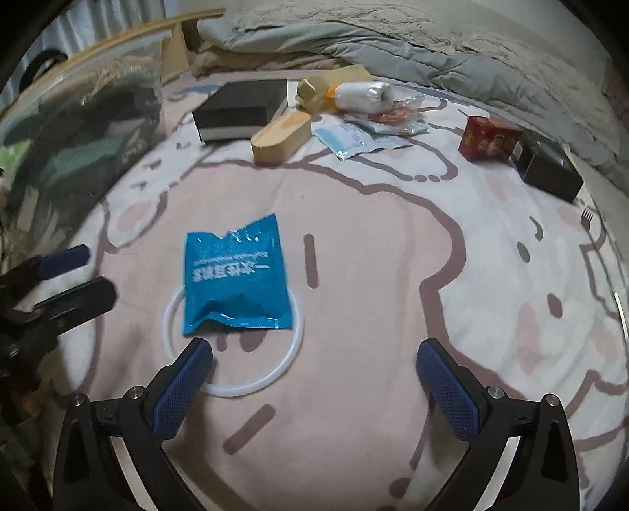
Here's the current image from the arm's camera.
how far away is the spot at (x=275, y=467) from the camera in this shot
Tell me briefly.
Measured from the camera, the spot at (x=275, y=467) is 81 mm away.
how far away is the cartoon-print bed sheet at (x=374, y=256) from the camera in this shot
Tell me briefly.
Measured from the camera, the cartoon-print bed sheet at (x=374, y=256) is 149 mm away.
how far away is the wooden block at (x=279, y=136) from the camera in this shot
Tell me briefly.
Measured from the camera, the wooden block at (x=279, y=136) is 211 mm away.
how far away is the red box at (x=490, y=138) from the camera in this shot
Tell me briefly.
Measured from the camera, the red box at (x=490, y=138) is 194 mm away.
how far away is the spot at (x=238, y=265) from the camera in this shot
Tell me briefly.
Measured from the camera, the spot at (x=238, y=265) is 126 mm away.
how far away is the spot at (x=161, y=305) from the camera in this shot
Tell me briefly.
Measured from the camera, the spot at (x=161, y=305) is 132 mm away.
